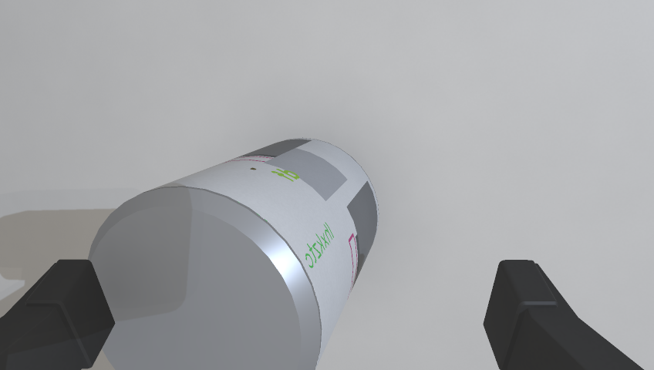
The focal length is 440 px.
Compared with the jaws, the can is off to the left.
The side-to-side move that centers the gripper on the spot at (524, 211) is 95 millimeters right.
Horizontally, the spot at (160, 277) is offset from the gripper to the left.
To bring the tool in line with the spot at (86, 126), nudge it left.
Along where the gripper points, the separation between its tips and the spot at (160, 277) is 6 millimeters.
